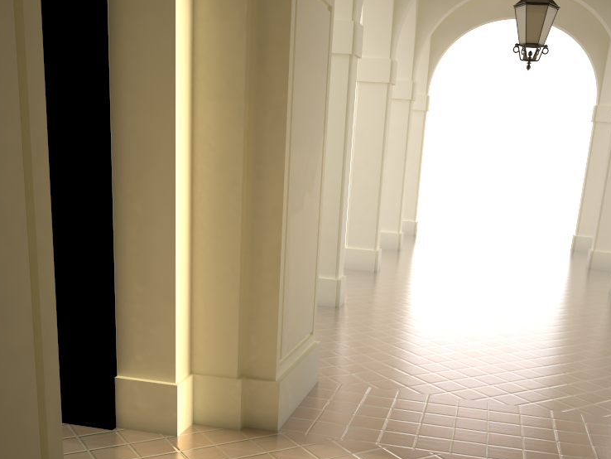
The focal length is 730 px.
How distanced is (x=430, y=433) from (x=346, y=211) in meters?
5.65

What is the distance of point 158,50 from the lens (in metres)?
5.48

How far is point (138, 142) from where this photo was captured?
5582mm

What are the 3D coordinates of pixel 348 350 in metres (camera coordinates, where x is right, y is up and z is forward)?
(0.51, -1.43, 8.59)

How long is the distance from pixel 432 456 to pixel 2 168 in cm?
411

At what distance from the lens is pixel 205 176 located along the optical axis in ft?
19.0

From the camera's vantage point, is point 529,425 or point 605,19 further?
point 605,19

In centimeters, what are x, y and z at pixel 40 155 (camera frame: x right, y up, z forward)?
(-92, 25, 270)

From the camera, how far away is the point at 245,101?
224 inches

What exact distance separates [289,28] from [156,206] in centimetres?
161

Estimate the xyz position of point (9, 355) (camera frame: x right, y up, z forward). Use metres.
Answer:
(-1.02, -0.44, 2.53)

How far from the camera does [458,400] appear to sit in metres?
6.94

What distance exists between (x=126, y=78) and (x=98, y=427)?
2.66 m

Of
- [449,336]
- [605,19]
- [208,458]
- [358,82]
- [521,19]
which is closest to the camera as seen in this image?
[208,458]

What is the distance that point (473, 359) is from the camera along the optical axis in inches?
336

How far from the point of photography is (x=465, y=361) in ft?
27.5

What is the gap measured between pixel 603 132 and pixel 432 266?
797cm

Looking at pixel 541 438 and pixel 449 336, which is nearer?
pixel 541 438

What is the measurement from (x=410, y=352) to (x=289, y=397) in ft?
9.33

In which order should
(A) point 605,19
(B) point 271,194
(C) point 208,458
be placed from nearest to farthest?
(C) point 208,458, (B) point 271,194, (A) point 605,19

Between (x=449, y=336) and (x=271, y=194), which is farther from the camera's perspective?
(x=449, y=336)

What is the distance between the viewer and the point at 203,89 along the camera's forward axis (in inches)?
226

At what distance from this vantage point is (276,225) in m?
5.80
